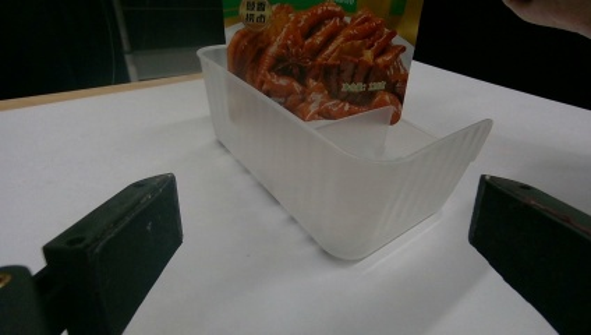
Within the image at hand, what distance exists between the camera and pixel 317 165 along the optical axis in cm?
18.2

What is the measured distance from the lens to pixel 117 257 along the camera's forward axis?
0.063 meters

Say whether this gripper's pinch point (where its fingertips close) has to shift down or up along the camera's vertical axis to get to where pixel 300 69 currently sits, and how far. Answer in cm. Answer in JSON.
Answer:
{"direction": "up", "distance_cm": 9.2}

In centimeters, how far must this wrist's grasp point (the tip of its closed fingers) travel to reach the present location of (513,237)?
6.0

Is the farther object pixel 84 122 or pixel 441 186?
pixel 84 122

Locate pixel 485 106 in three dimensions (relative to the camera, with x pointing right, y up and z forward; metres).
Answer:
(0.300, 0.096, 0.475)

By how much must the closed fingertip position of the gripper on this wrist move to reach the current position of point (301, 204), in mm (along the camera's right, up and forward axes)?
(-5, -19, 104)

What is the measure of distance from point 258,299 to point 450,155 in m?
0.150

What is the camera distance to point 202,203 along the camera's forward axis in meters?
0.252

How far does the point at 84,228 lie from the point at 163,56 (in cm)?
181.3

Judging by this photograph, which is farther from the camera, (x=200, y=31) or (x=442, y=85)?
(x=200, y=31)

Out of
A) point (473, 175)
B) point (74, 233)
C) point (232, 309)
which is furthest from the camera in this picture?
point (473, 175)

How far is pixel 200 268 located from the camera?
0.200 m

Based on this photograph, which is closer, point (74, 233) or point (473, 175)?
point (74, 233)

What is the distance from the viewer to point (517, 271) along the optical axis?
7.5cm

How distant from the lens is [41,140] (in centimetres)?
31.3

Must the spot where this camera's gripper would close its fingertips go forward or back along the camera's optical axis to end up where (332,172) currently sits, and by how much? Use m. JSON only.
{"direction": "forward", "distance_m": 0.059}

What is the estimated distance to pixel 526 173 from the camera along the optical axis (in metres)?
0.325

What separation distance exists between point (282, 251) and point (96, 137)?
248mm

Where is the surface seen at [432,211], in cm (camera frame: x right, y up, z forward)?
(10.9, -3.5, 24.1)

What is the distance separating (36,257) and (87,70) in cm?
169.8

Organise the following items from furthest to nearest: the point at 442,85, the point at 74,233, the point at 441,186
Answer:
the point at 442,85 → the point at 441,186 → the point at 74,233

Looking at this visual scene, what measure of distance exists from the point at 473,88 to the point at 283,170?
486mm

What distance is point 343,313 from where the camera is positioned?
18.0 centimetres

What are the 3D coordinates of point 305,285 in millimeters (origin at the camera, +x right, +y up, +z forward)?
(7, -76, 196)

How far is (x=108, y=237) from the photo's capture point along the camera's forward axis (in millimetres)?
60

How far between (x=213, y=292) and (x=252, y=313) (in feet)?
0.094
